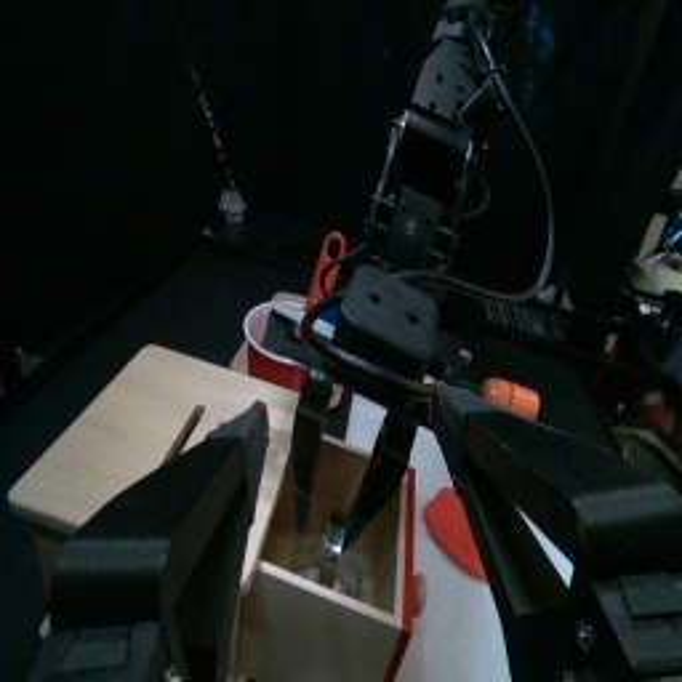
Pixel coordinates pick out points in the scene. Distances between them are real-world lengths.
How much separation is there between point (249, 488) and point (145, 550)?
2.08 inches

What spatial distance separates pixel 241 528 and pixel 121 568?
4.9 centimetres

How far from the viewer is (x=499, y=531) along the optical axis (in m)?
0.11

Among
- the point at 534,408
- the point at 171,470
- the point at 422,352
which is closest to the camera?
the point at 171,470

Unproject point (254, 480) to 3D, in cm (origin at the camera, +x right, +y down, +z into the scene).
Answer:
(-2.7, 3.2, 12.9)

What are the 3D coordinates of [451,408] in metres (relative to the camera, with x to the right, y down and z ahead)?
(0.034, 0.016, 0.129)

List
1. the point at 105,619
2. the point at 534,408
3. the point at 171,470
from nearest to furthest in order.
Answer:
the point at 105,619
the point at 171,470
the point at 534,408

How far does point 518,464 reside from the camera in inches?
3.63

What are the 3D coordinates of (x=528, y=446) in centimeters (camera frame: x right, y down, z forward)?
(4.3, 1.8, 9.5)

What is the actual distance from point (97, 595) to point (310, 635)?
0.20 metres

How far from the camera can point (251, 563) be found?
0.737 feet

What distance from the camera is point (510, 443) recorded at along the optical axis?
0.319ft

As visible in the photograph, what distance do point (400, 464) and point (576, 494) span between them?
0.590 ft

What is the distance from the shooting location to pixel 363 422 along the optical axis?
0.50 meters

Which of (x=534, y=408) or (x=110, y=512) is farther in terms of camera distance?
(x=534, y=408)

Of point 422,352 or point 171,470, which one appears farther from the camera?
point 422,352

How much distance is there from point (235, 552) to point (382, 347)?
4.53 inches

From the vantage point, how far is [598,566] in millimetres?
72

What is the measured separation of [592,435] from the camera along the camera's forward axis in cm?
58.4

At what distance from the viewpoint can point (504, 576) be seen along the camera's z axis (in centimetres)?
10.5

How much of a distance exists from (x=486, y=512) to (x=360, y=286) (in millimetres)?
128

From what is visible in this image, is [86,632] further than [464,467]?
No

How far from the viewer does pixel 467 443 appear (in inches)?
4.67
